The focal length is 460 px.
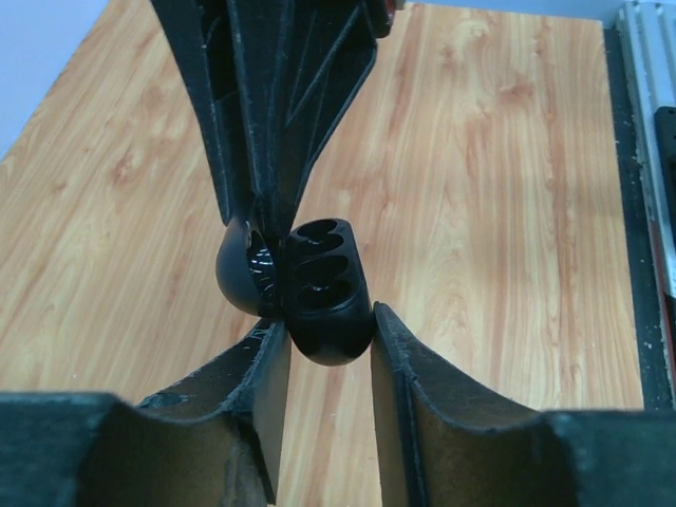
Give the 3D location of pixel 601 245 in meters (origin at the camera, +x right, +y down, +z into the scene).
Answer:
(0.269, -0.008, 0.465)

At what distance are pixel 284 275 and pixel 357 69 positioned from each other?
0.082 m

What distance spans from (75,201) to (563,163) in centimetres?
54.9

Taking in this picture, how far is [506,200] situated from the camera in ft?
1.622

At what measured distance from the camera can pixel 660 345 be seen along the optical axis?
0.419 meters

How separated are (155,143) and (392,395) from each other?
534mm

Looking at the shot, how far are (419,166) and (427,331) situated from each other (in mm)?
194

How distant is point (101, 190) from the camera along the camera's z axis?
51.1 centimetres

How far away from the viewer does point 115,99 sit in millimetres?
577

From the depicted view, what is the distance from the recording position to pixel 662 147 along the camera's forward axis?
1.696 ft

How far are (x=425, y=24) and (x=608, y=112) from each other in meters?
0.268

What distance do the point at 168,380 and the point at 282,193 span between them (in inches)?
12.74

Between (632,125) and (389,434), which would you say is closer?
(389,434)

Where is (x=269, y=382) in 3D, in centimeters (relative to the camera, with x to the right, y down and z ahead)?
(-1.3, 2.4, 8.4)

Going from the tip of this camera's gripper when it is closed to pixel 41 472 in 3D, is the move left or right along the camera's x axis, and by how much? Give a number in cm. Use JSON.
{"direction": "left", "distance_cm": 1.8}

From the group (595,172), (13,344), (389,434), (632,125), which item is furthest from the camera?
(632,125)

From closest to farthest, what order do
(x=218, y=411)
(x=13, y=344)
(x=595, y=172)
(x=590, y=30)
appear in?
(x=218, y=411), (x=13, y=344), (x=595, y=172), (x=590, y=30)

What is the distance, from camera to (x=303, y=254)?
0.136m

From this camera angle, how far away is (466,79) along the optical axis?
0.582 m

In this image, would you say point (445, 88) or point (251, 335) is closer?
point (251, 335)

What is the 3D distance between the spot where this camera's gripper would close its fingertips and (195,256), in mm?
351

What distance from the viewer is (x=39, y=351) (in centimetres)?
42.3

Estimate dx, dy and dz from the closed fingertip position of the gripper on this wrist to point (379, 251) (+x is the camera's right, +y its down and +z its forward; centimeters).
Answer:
(4.5, -2.0, 31.8)

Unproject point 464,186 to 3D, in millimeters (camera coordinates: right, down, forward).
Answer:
(139, -74, 504)

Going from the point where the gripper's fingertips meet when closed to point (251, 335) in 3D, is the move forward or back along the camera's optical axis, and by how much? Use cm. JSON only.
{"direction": "back", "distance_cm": 3.8}

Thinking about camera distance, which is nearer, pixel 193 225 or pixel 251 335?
pixel 251 335

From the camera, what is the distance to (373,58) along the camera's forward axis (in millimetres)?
164
